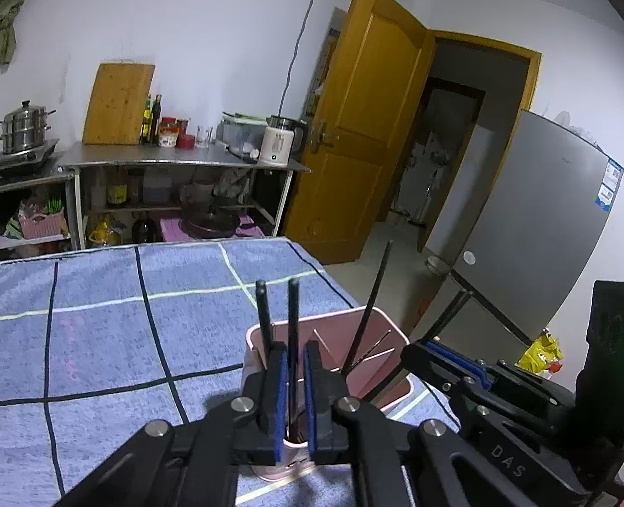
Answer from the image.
the spot at column 326, row 326 camera depth: 0.25 metres.
excess range of the spot at column 439, row 92 relative to the spot at column 259, row 198: 1.10 metres.
true distance the spot at column 226, row 208 to the spot at column 439, row 92: 2.99 metres.
the spot at column 294, row 108 depth value: 1.62 metres.
